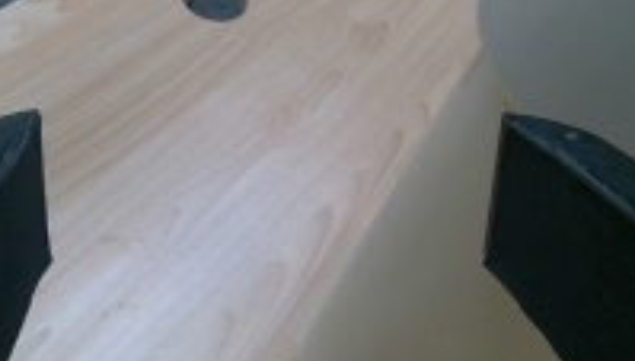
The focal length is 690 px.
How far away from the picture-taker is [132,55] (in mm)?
439

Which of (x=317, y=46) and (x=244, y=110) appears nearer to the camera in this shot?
(x=244, y=110)

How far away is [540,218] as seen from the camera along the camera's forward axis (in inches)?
3.67

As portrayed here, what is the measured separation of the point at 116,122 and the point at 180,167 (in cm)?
4.9

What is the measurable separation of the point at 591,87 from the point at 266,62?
1.252ft

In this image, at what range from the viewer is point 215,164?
41.6cm

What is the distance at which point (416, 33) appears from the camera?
1.741 feet

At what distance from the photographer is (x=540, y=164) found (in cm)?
9.2

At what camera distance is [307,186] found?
428 millimetres

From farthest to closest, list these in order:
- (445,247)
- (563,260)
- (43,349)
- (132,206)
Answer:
(132,206)
(43,349)
(445,247)
(563,260)

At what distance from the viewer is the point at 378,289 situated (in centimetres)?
22.6

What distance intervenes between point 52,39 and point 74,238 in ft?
0.473

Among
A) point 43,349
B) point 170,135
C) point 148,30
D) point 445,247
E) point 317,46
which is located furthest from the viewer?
point 317,46

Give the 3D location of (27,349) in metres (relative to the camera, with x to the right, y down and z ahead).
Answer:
(-0.143, 0.083, 0.329)

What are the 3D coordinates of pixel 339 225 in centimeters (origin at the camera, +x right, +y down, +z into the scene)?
(1.1, 2.6, 42.0)

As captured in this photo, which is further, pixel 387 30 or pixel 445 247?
pixel 387 30

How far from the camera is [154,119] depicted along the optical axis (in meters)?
0.419

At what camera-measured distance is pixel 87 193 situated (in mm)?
380

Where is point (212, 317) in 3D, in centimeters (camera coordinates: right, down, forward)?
(-5.6, 7.2, 36.7)

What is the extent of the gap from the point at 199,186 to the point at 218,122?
0.049 m

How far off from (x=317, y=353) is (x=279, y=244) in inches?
5.18

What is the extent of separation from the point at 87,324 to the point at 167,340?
1.63 inches

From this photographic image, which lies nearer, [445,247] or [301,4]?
[445,247]
